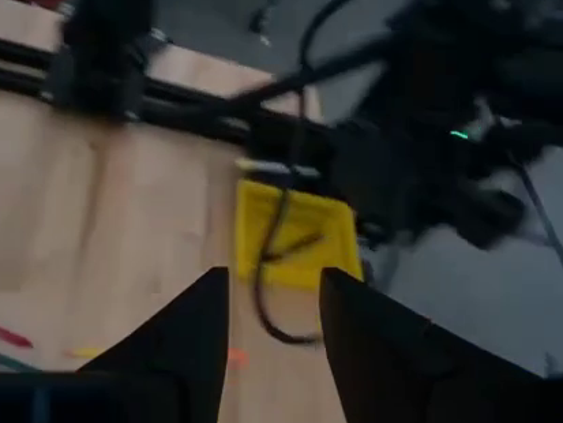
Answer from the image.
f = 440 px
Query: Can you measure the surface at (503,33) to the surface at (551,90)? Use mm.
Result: That's roughly 48 mm.
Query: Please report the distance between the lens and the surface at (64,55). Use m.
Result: 0.552 m, roughly.
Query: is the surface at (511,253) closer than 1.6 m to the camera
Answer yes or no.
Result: No
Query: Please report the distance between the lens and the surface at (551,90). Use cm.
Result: That's 29.7 cm.
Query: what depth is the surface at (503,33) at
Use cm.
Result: About 29.5 cm from the camera.
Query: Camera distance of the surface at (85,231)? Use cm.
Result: Around 47.9 cm.
